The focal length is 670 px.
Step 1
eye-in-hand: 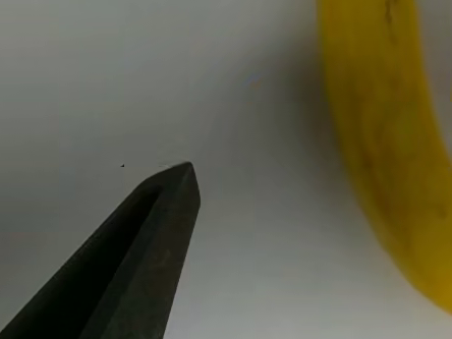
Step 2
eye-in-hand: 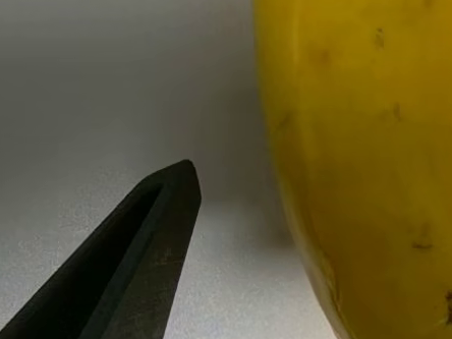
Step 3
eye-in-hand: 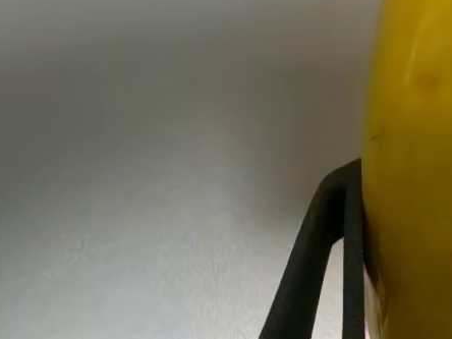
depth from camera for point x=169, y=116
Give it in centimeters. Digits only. 16.1
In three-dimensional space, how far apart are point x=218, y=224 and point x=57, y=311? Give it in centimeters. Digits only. 4.5
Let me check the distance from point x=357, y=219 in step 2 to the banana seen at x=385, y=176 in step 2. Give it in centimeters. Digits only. 0.8
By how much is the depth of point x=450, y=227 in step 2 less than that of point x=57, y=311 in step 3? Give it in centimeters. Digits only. 6.9
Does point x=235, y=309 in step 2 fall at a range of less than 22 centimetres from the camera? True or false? True
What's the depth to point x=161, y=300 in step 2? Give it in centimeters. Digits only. 11.7
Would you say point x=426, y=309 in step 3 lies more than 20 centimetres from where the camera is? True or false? False
